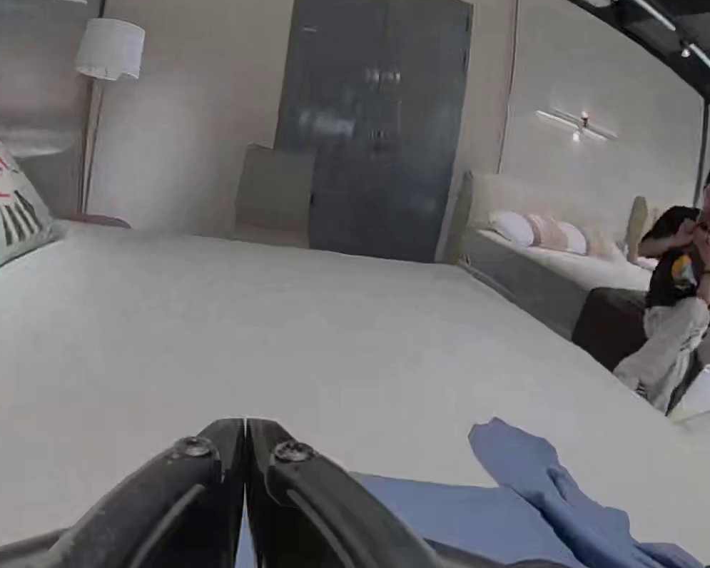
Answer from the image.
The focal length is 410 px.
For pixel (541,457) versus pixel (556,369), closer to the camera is pixel (541,457).
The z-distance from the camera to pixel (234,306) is 82.6 cm.
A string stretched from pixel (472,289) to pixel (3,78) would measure 208.5 cm.
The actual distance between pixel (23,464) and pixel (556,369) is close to 96.9 cm.
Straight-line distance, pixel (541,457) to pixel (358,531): 57.8 cm.
